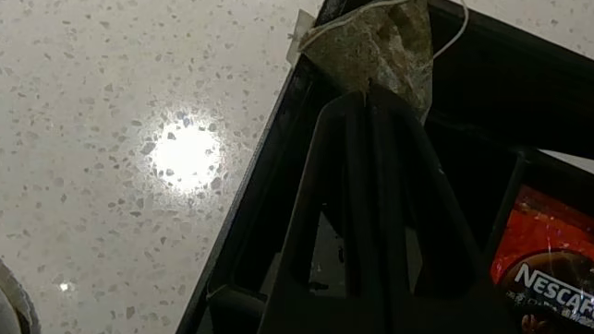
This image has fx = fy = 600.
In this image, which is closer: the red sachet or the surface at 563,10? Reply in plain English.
The red sachet, I think.
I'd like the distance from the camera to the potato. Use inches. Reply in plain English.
I don't see a potato.
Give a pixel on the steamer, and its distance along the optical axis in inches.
I'd need a view that shows the steamer, and this one doesn't.
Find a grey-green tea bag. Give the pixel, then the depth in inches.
383,41, 6.9in
